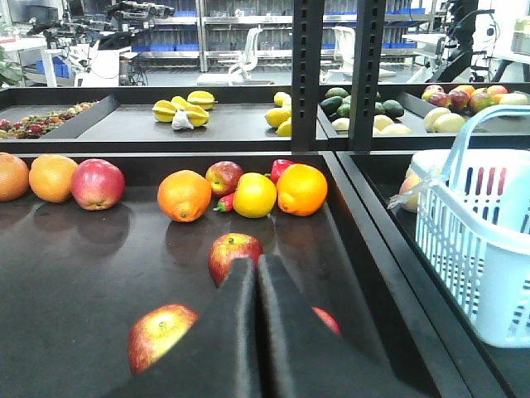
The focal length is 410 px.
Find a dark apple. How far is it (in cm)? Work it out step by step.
Pixel: (234, 245)
Endpoints: (208, 266), (258, 240)
Apparent size = sqrt((258 - 208)**2 + (266 - 240)**2) = 56 px
Actual size ~ 7.2 cm
Depth = focal length * actual size / apparent size = 410 * 7.2 / 56 = 52.7 cm
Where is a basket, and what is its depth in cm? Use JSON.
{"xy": [450, 221], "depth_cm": 49.7}
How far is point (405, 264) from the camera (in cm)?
48.7
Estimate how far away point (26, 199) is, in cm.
83.7
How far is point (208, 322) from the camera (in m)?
0.08
